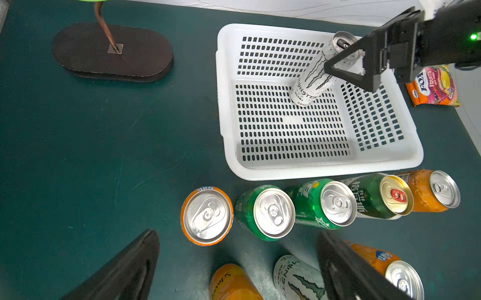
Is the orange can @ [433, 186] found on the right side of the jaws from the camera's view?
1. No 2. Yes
2. Yes
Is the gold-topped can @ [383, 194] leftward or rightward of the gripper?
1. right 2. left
1. right
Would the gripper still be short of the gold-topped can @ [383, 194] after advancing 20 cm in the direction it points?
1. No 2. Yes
1. No
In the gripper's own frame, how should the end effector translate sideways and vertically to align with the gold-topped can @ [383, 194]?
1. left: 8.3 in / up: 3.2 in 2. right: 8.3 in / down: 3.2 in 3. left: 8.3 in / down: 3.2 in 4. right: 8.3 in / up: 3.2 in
2. right: 8.3 in / down: 3.2 in
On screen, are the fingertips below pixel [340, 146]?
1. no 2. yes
2. yes
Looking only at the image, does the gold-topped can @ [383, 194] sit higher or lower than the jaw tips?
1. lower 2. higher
2. higher
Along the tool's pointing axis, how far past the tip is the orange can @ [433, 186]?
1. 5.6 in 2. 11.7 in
1. 5.6 in
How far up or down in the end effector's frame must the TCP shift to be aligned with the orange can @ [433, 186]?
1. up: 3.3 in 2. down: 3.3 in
2. down: 3.3 in
